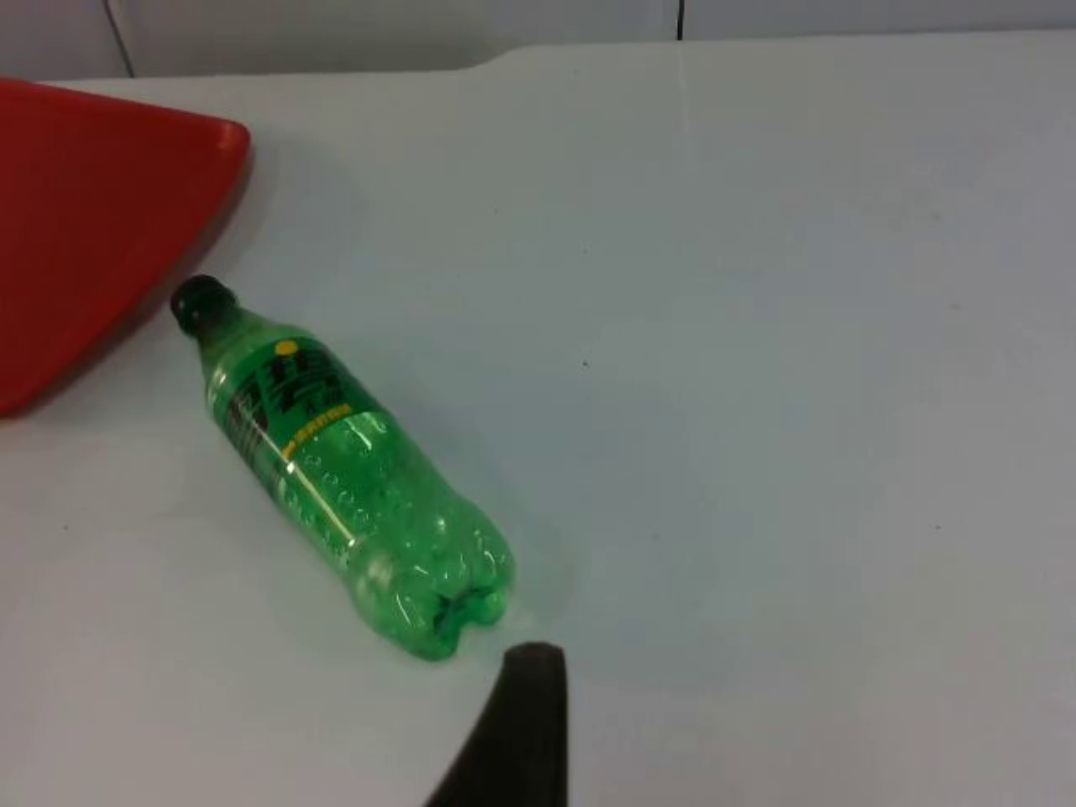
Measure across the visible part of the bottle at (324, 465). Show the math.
Real size ≈ 6.1 cm
Opposite edges: (280, 506), (384, 410)
Size in the image = √((384 − 280)² + (506 − 410)²) = 142 px
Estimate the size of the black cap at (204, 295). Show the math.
Real size ≈ 2.9 cm
Opposite edges: (175, 318), (221, 284)
Size in the image = √((221 − 175)² + (318 − 284)²) = 57 px
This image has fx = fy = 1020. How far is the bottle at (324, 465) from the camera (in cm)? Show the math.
Distance from the camera = focal length × real size / size in the image = 1020 × 6.1 / 142 = 43.8 cm
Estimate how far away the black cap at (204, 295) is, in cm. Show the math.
Distance from the camera = focal length × real size / size in the image = 1020 × 2.9 / 57 = 51.9 cm
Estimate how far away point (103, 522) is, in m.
0.480
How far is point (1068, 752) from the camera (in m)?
0.391
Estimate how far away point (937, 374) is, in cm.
51.6
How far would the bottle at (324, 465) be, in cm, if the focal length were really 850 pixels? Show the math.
Distance from the camera = focal length × real size / size in the image = 850 × 6.1 / 142 = 36.5 cm
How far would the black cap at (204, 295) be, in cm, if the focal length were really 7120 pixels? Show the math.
Distance from the camera = focal length × real size / size in the image = 7120 × 2.9 / 57 = 362.2 cm
